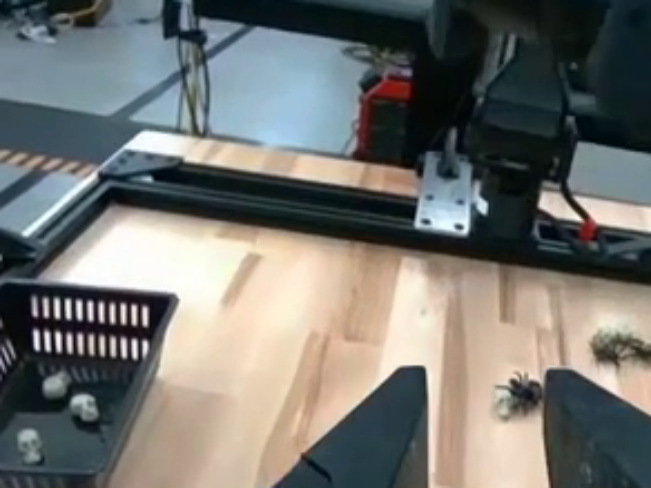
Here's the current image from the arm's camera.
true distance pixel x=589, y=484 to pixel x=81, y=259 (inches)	22.4
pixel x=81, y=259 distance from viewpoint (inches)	23.8
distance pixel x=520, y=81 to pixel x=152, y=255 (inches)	13.1
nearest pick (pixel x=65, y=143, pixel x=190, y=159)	pixel x=190, y=159
